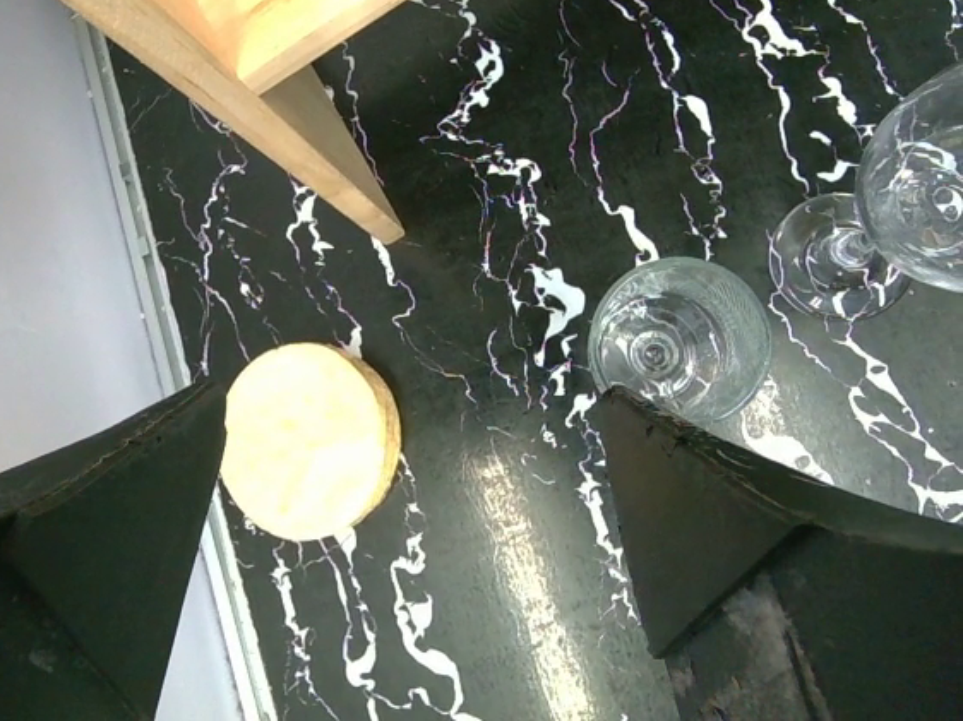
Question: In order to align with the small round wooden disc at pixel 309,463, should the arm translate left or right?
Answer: left

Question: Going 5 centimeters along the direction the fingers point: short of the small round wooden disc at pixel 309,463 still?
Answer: Yep.

